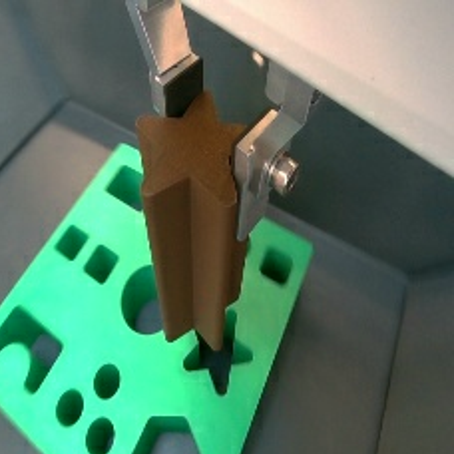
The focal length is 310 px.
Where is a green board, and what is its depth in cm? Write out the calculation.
Location: (100, 391)
Edge pixels: (22, 278), (255, 403)
Apparent size = sqrt((255 - 22)^2 + (403 - 278)^2) = 264 px
True size: about 22.6 cm
Depth = focal length * true size / apparent size = 310 * 22.6 / 264 = 26.5 cm
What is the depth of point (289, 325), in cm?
31.1
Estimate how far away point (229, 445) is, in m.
0.225
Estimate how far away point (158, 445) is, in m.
0.265
